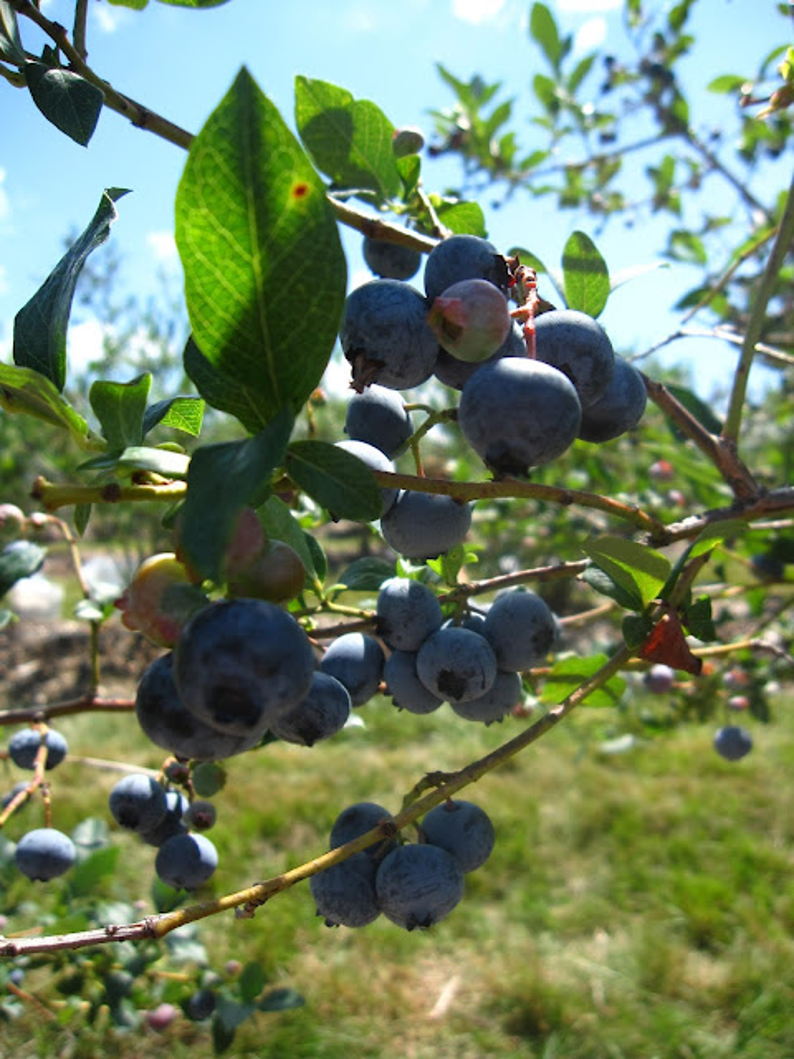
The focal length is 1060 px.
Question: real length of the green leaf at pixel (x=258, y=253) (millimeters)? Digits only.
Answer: 39

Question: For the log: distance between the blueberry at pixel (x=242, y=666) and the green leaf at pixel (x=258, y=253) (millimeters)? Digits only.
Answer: 49

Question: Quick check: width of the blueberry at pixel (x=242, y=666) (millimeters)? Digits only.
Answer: 16

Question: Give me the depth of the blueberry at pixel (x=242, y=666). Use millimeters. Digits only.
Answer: 123

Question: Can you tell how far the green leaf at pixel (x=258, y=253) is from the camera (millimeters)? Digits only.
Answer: 126

